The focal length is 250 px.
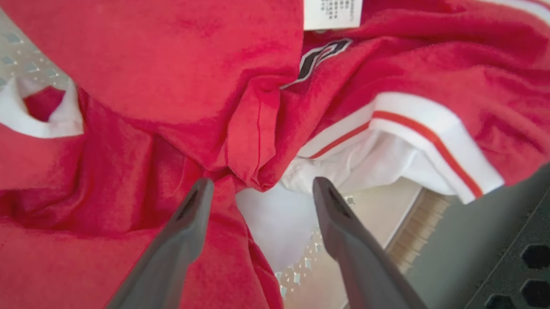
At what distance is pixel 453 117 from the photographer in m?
0.09

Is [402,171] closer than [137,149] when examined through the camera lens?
Yes

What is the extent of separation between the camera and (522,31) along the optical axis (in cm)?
9.4

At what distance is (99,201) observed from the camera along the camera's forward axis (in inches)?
5.19

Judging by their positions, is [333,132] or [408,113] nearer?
[408,113]

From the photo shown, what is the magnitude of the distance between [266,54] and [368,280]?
0.13 m

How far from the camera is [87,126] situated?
13.4 centimetres

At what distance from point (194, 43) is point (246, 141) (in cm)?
6.3

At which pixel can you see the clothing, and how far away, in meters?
(176,47), 0.136 meters

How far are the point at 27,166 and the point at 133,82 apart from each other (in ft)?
0.23

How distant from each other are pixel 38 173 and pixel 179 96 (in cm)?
8.4

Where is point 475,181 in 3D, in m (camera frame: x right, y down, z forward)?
(0.076, 0.010, 0.096)

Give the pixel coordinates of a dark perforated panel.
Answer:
(532, 266)

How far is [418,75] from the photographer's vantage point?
0.10 m

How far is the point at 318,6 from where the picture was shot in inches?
5.52

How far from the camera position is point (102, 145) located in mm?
134

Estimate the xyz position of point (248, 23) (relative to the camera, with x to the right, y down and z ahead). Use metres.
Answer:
(-0.015, -0.072, 0.138)

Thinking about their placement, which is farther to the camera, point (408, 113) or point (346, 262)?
point (408, 113)

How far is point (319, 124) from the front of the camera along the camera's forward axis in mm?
147
